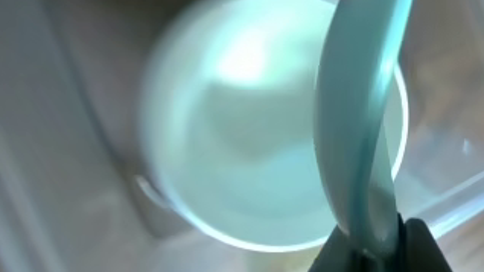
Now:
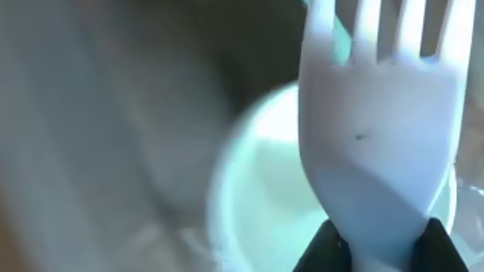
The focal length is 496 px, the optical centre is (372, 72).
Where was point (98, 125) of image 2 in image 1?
[45, 66]
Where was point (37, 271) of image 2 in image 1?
out of view
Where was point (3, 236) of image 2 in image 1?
out of view
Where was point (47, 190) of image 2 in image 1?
out of view
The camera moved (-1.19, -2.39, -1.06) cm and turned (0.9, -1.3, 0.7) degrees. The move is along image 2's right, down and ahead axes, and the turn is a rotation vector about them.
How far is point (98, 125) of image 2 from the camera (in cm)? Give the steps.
Same point in image 1: (45, 66)
Lens distortion: small
With the camera's turn undone = (45, 66) rotated by (-0.9, 1.3, -0.7) degrees = (61, 78)
Parallax in y = 78 − 125 = -47 px
Pixels from centre = 78 − 72 = 6 px
Depth = (focal length × move down − pixels from centre × move ahead) / parallax = (496 × (-2.39) − 6 × (-1.06)) / (-47) = (-1185.44 − (-6.36)) / (-47) = -1179.08 / (-47) = 25.1 cm
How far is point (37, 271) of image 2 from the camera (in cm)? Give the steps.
Same point in image 1: out of view, so can't triangulate
Depth by eye ≈ 23.9 cm
